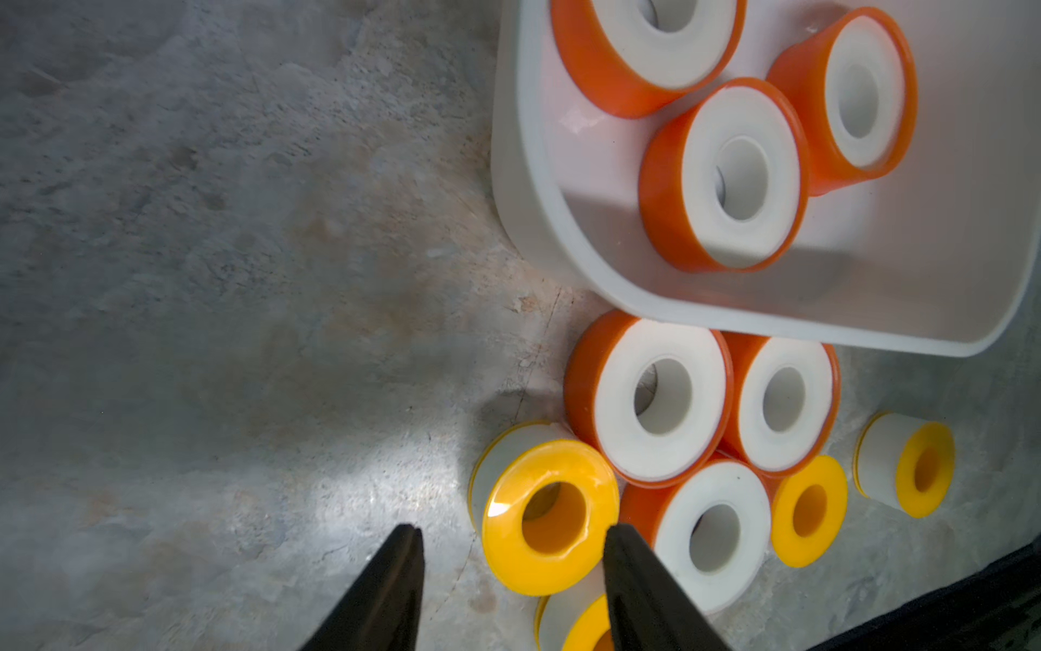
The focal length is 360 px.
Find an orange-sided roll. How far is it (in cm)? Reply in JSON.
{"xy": [847, 80], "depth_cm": 17.1}
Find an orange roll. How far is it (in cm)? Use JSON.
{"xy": [724, 174], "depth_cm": 16.5}
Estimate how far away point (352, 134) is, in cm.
12.7
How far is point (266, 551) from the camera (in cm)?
13.3
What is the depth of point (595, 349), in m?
0.149
